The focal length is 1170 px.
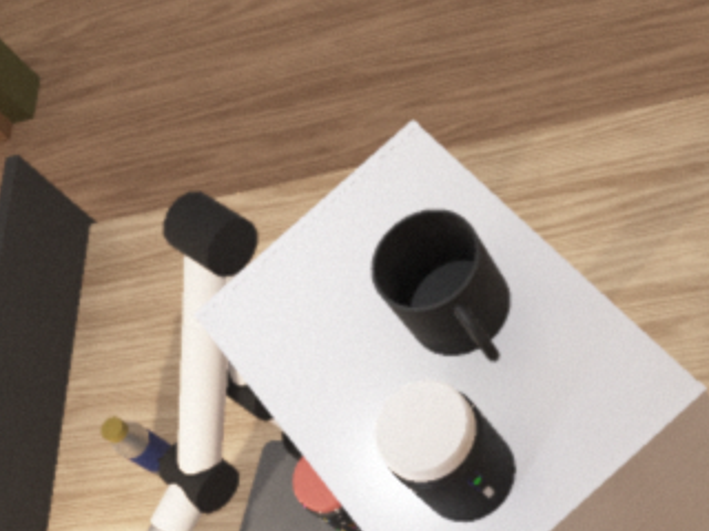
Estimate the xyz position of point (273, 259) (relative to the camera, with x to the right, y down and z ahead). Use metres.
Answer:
(-0.066, -0.004, 0.979)

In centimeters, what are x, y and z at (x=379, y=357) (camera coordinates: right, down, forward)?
(1.9, 7.0, 89.3)

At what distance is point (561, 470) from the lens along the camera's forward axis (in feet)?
2.59

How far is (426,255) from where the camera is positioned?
0.89 m

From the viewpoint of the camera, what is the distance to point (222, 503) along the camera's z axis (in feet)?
4.36

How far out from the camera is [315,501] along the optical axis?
1288 mm

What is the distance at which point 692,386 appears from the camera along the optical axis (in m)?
0.78

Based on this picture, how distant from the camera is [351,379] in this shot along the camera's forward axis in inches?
35.19

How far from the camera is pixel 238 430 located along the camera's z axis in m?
1.50

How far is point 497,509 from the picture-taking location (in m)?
0.80

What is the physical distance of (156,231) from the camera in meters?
1.72
